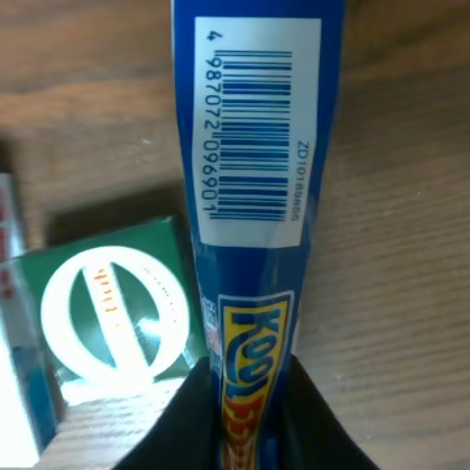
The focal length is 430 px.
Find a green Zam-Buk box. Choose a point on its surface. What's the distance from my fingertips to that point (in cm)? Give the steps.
Where the fingertips would meet: pixel (245, 388), depth: about 9.5 cm
Green Zam-Buk box: pixel (107, 289), depth: about 16.0 cm
Forward = object depth - fingertip depth = 16.0 - 9.5 = 6.5 cm
Right of the fingertips: about -5.2 cm
Down from the fingertips: about -1.4 cm
Distance = sqrt(forward^2 + right^2 + down^2) = sqrt(6.5^2 + (-5.2)^2 + (-1.4)^2) = 8.4 cm
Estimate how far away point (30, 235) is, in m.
0.18
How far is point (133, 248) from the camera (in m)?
0.16
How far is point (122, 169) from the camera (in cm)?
17.8
